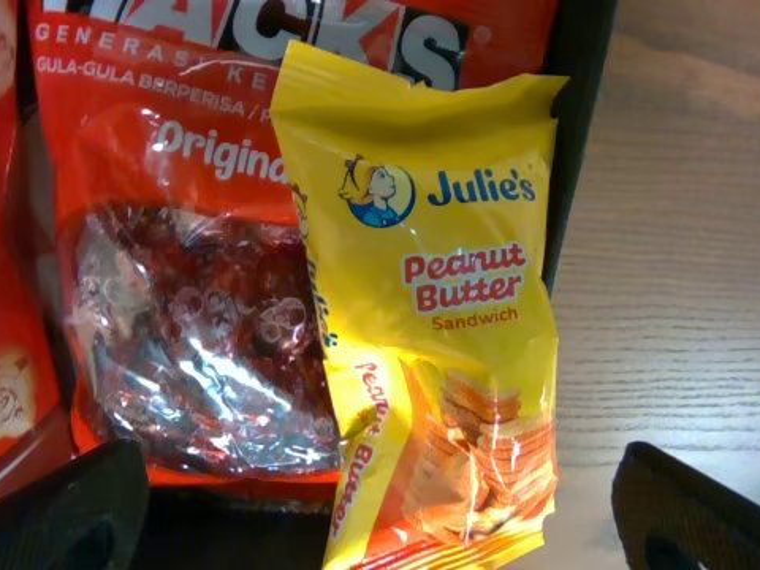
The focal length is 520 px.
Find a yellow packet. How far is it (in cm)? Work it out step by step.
Position in the image: (420, 163)
Opposite edges: (318, 305), (550, 310)
Span in the image = √((550 - 318)² + (310 - 305)²) = 232 px
True span ≈ 4.4 cm
Depth = focal length × true span / span in the image = 520 × 4.4 / 232 = 9.9 cm
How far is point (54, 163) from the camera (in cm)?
10.7
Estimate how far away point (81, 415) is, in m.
0.128
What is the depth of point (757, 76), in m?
0.203
